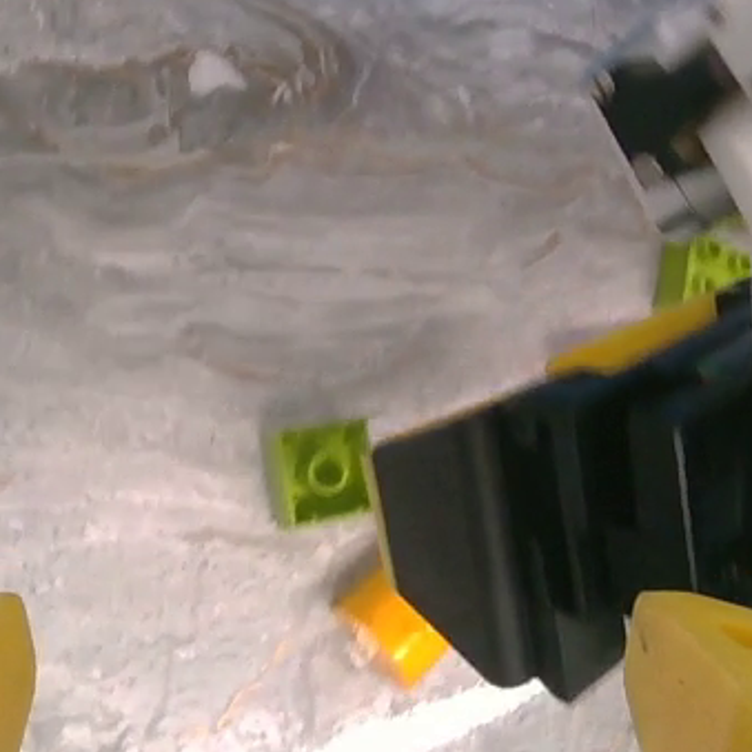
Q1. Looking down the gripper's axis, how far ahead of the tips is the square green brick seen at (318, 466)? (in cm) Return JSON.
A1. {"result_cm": 16.7}

